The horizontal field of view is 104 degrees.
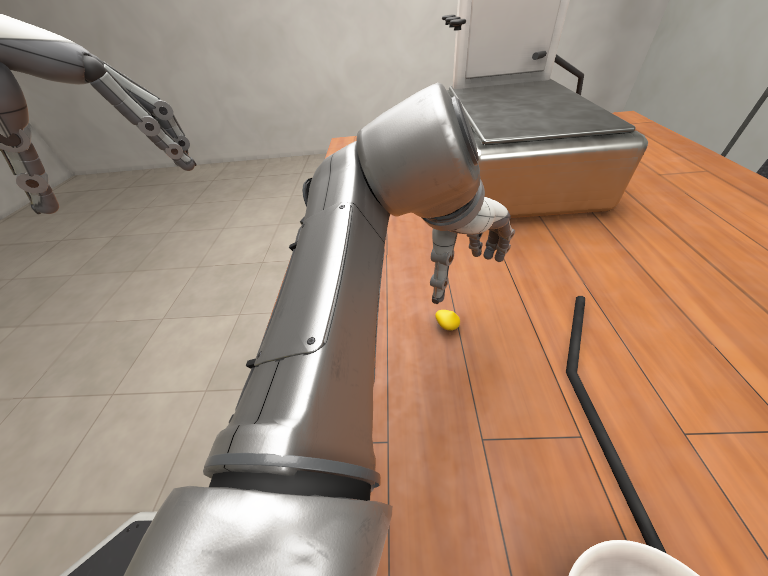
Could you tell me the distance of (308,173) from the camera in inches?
115.81

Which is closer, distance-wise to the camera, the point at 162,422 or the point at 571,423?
the point at 571,423

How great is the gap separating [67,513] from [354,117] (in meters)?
3.28

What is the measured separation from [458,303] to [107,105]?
13.497 ft

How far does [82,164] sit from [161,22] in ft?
6.27

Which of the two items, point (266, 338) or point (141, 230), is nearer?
point (266, 338)

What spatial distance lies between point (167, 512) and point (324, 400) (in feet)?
0.20

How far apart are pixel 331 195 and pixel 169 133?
22.8 cm

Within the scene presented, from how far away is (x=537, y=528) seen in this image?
34.2 cm

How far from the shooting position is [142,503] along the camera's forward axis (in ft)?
3.54

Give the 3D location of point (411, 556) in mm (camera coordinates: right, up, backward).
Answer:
(30, -297, -335)

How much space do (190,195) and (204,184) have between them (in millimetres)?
217

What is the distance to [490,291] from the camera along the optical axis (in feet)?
1.98

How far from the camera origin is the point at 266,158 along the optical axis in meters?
3.31

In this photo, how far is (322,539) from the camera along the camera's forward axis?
0.10 metres

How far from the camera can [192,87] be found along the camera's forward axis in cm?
284.1

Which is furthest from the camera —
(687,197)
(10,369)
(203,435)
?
(10,369)

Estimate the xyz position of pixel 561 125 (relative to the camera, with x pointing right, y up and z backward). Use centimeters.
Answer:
(39.5, 36.2, -67.3)

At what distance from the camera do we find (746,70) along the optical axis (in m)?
1.52

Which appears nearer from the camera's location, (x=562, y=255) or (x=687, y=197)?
(x=562, y=255)

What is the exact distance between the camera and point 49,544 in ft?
3.33

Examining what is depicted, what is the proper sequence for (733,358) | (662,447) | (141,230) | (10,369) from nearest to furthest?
(662,447), (733,358), (10,369), (141,230)

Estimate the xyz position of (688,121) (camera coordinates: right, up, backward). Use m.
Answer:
(1.852, 1.013, -1.839)
